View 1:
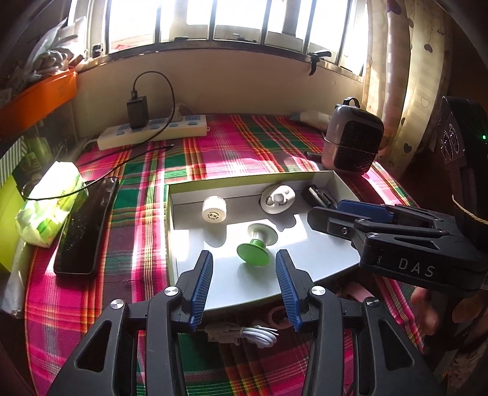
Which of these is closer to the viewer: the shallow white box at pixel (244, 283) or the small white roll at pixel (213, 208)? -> The shallow white box.
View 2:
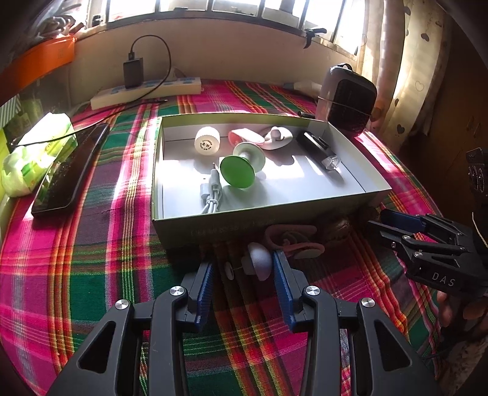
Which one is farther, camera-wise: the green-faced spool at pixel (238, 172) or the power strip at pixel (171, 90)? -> The power strip.
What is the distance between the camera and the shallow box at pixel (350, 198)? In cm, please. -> 14.6 cm.
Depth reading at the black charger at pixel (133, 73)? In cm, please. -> 26.9 cm.
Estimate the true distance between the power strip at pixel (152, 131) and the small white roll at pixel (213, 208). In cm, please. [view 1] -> 26.0 cm.
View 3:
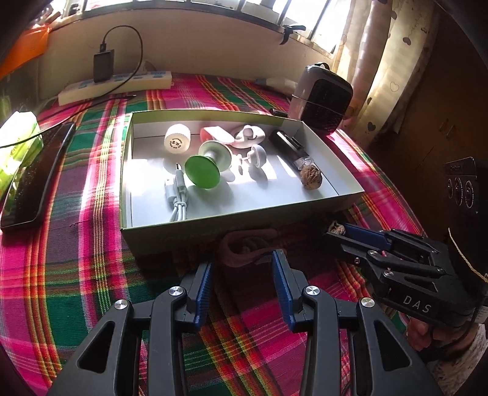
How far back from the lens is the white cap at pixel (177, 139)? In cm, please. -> 16.8 cm.
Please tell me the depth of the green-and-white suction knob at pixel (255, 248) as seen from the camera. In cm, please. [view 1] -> 16.5 cm.
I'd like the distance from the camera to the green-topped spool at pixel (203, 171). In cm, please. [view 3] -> 15.0 cm.
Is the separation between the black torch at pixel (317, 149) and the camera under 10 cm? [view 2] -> No.
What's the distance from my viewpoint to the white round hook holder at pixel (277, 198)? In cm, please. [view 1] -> 22.9 cm.
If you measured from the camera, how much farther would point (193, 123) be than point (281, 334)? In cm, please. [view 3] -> 8.8 cm.
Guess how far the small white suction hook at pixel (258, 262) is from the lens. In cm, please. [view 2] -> 10.8 cm.
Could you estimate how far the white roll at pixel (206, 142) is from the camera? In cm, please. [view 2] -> 18.6 cm.
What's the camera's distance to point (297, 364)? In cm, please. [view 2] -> 8.7 cm.
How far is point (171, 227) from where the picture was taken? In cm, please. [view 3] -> 10.1 cm.
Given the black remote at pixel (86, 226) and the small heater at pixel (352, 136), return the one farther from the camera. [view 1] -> The small heater.
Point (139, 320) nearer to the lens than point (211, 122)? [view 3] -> Yes.
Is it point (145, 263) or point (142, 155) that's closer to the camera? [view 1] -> Point (145, 263).
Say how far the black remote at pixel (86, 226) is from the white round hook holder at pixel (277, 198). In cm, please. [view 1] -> 24.9 cm.
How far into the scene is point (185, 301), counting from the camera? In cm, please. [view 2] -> 7.3 cm.
